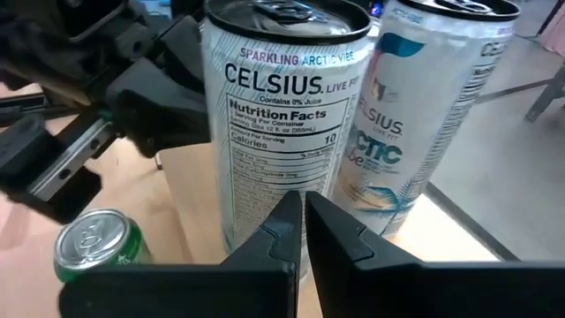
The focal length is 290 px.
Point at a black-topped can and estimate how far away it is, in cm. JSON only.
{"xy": [287, 49], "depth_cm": 7.9}
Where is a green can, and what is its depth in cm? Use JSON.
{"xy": [101, 239], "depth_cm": 22.3}
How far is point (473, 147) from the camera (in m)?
1.962
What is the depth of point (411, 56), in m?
0.125
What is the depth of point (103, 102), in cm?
14.6
